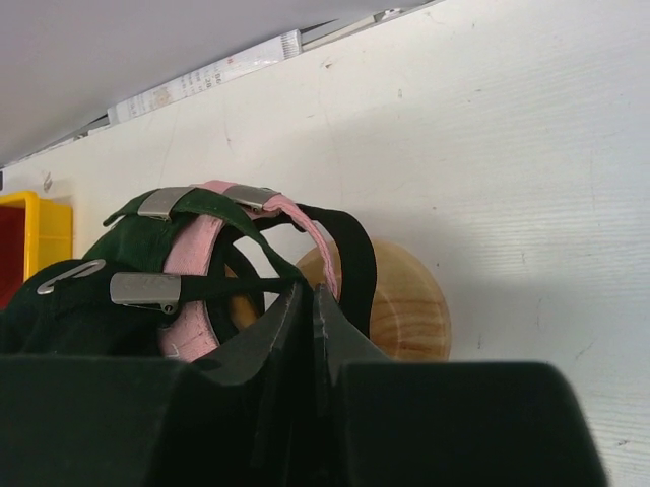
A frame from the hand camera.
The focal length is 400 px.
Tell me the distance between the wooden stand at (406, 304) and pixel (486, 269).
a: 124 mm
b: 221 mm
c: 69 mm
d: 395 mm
c
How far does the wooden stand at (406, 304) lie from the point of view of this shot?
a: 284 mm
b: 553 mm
a
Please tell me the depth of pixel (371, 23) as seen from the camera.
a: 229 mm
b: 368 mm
b
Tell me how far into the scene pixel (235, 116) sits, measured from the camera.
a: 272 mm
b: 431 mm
b
